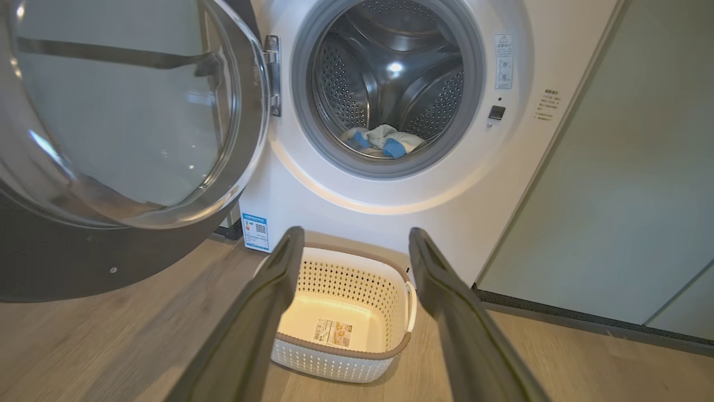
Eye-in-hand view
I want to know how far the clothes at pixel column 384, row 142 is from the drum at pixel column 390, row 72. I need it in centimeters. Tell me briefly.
approx 20.2cm
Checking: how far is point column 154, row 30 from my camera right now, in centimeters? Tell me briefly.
About 29.0cm.
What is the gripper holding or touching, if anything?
Nothing
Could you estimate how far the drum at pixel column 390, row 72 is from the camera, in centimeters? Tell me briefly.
71.2cm, roughly.
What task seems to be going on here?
Unloading laundry
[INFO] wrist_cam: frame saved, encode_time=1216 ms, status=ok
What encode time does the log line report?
1216 ms
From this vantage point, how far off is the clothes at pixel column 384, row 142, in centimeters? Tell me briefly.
About 65.6cm.
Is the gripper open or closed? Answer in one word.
Open
